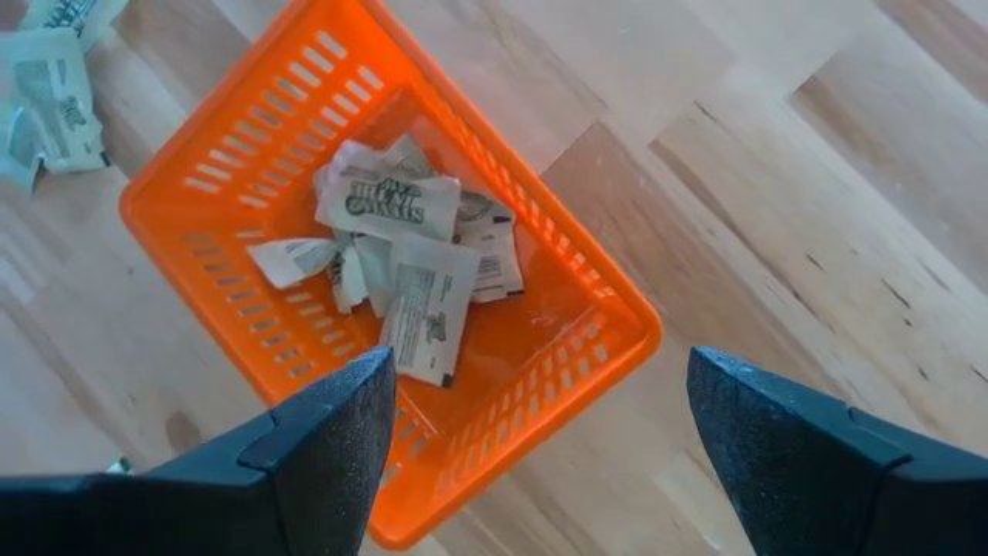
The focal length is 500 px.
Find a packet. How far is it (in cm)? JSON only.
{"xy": [434, 264], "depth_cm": 19.3}
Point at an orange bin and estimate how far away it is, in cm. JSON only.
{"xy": [337, 79], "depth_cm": 18.7}
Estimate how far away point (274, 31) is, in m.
0.16
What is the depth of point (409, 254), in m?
0.19
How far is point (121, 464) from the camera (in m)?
0.24
